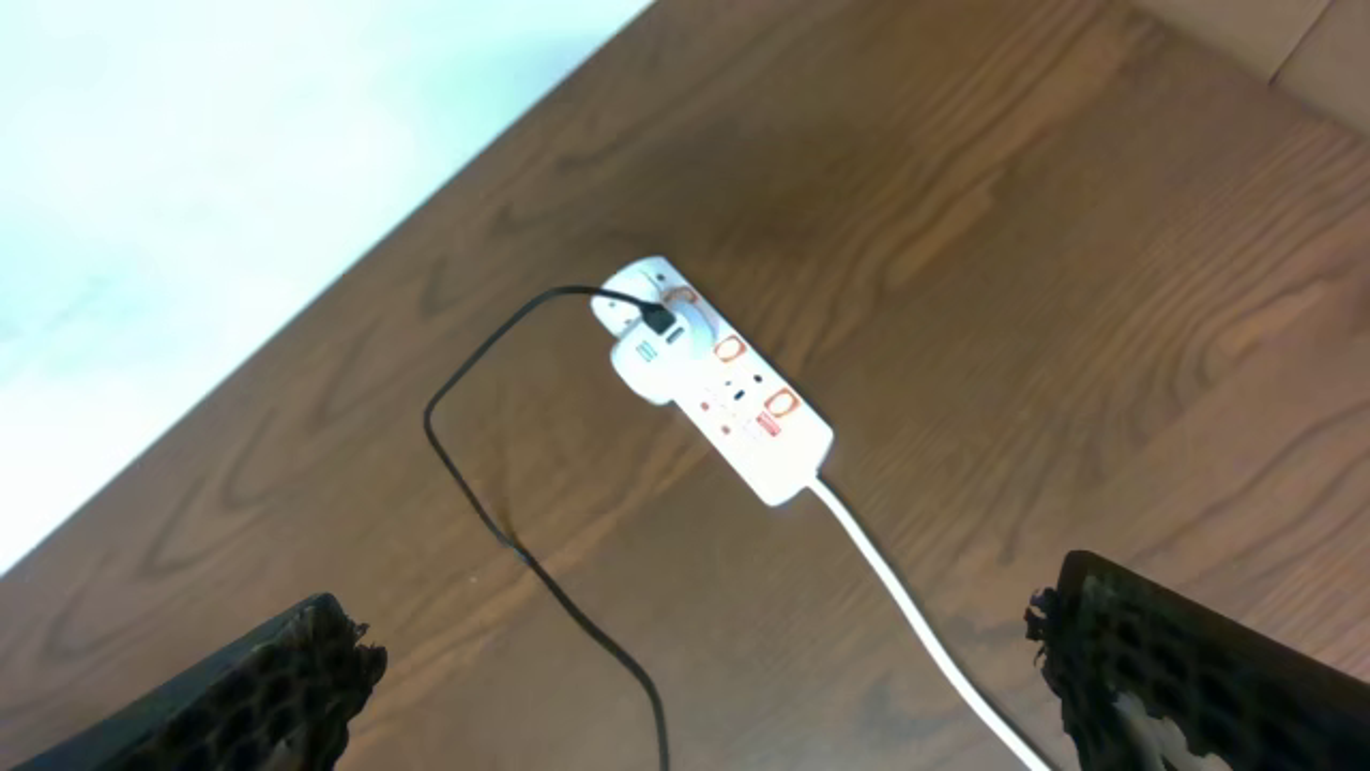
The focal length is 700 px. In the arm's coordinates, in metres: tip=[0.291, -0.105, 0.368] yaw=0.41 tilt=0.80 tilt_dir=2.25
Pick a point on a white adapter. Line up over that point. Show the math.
White adapter: at (696, 367)
Spot straight below the gripper: (832, 628)
Gap right in the picture ≈ -0.078 m
Gap up in the picture ≈ 0.168 m
Picture right, in the arm's axes = (cos(yaw), sin(yaw)) = (cos(0.41), sin(0.41)) = (0.917, 0.399)
Picture up, in the arm's axes = (-sin(yaw), cos(yaw)) = (-0.399, 0.917)
Move = gap right × picture right + gap up × picture up = -0.078 × (0.917, 0.399) + 0.168 × (-0.399, 0.917) = (-0.139, 0.123) m
Target = tip + move = (0.291, -0.105) + (-0.139, 0.123) = (0.152, 0.018) m
Length of the move = √((-0.139)² + 0.123²) = 0.186 m
Lined up already (within 0.02 m)? 0.186 ≥ 0.02, so no
